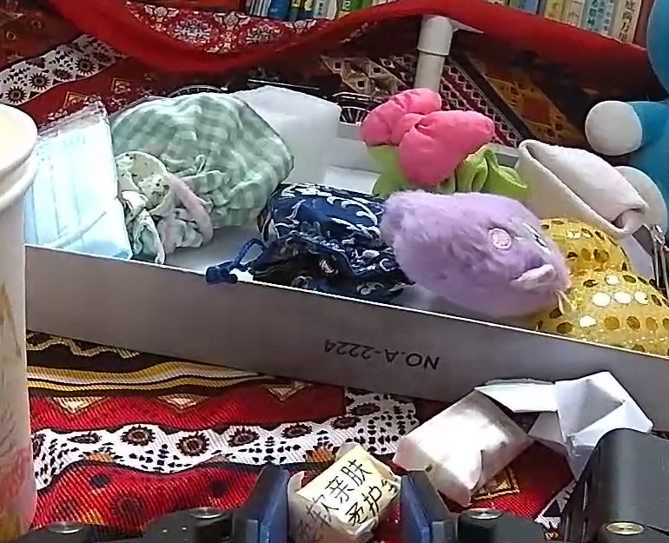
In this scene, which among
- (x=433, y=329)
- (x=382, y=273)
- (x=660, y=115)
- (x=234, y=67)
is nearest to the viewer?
(x=433, y=329)

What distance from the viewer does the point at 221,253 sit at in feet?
0.93

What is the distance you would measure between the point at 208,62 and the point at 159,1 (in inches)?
2.63

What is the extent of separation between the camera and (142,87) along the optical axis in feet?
1.55

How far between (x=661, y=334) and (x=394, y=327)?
0.11m

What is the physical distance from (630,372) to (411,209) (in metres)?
0.10

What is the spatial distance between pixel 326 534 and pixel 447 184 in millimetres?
198

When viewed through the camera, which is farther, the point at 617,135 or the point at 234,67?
the point at 234,67

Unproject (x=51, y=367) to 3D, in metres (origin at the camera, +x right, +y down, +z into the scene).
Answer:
(-0.093, 0.030, 0.196)

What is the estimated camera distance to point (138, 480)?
15.9cm

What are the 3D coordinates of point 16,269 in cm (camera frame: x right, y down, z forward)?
(-6.2, -0.1, 11.6)

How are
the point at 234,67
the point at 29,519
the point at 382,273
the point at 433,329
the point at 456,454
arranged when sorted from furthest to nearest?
the point at 234,67
the point at 382,273
the point at 433,329
the point at 456,454
the point at 29,519

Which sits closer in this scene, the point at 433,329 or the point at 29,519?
the point at 29,519

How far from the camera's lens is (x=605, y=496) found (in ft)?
0.44

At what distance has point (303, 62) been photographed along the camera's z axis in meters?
0.48

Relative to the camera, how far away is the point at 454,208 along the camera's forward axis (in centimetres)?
22.4

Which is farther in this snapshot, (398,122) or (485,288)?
(398,122)

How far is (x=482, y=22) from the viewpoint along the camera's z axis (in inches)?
18.03

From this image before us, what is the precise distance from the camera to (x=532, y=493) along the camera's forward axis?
18.1 cm

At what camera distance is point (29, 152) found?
109mm

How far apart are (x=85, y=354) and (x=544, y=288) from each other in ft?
0.52

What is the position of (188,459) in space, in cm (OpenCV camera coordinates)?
(-4.1, 5.2, 17.2)

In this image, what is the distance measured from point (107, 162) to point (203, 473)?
5.25 inches
